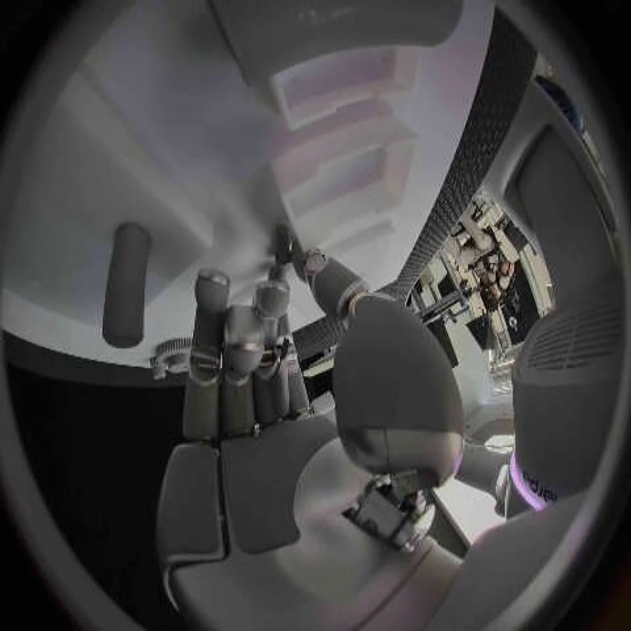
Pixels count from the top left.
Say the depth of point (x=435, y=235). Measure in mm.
209 millimetres.

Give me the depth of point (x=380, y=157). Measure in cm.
8 centimetres.

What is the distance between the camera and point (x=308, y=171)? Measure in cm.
7 centimetres.

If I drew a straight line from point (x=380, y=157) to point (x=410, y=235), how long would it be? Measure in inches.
4 inches.

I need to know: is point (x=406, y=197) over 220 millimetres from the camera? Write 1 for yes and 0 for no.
0

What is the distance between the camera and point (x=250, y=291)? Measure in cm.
15 centimetres.

